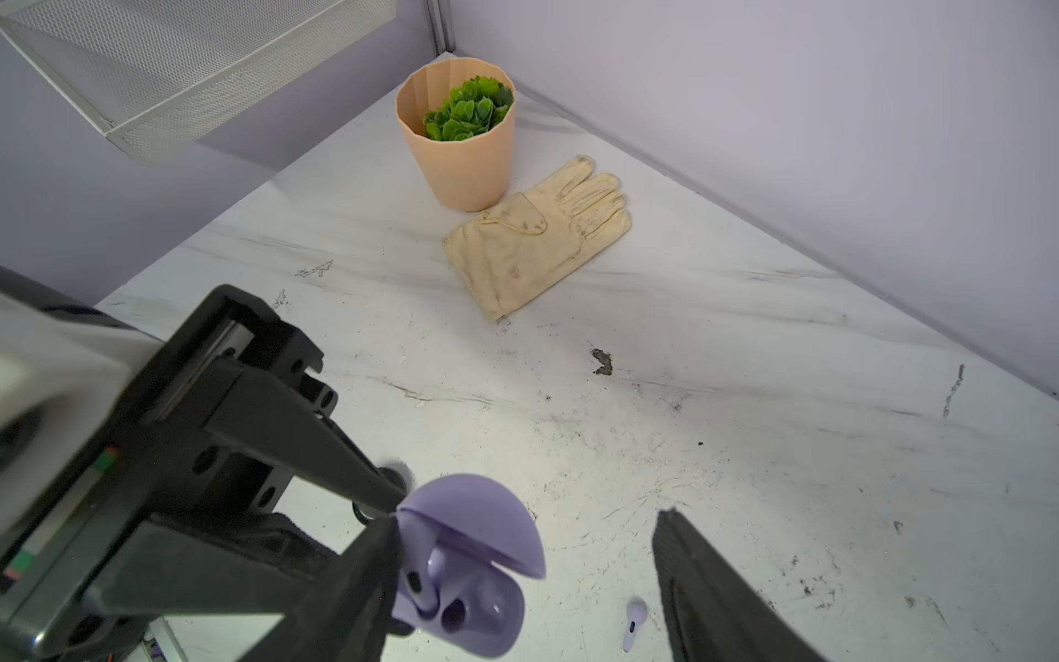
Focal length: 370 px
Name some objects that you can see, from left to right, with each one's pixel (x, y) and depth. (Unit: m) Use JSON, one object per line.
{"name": "peach plant pot", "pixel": [473, 174], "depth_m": 0.436}
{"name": "green succulent plant", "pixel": [474, 107], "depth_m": 0.408}
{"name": "beige work glove", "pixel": [517, 248], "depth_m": 0.475}

